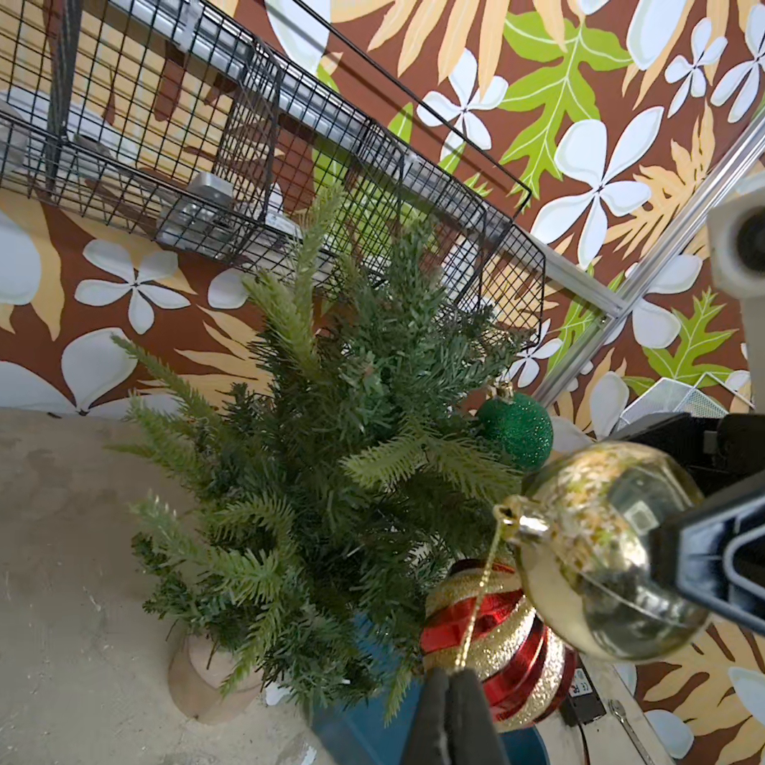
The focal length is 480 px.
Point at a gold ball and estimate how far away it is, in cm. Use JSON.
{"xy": [589, 510], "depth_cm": 13.2}
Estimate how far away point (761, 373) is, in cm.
18.2
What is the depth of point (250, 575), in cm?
23.7
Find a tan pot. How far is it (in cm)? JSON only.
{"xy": [196, 674], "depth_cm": 37.4}
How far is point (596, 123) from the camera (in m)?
0.61
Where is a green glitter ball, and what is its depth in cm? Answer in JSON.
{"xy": [512, 423], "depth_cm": 31.3}
